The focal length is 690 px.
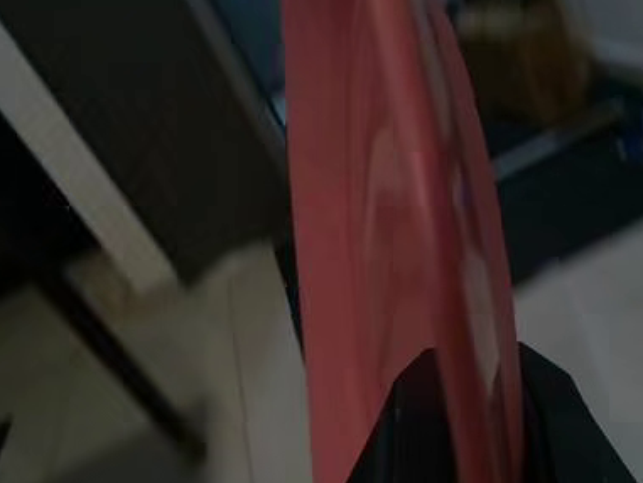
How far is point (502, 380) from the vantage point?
0.07 meters

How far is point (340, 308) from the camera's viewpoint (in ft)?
0.61

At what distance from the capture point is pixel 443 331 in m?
0.07

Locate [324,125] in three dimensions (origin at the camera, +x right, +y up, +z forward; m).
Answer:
(0.001, 0.030, 0.182)

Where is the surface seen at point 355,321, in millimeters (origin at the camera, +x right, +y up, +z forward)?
(9, -21, 180)

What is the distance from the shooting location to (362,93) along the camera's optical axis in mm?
158

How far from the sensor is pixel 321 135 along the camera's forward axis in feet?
0.61

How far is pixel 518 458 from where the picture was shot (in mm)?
72

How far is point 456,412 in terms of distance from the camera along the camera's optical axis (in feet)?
0.22

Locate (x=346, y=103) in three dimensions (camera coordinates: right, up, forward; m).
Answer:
(0.006, 0.033, 0.169)

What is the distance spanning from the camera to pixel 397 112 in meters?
0.07

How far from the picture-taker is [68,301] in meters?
1.31
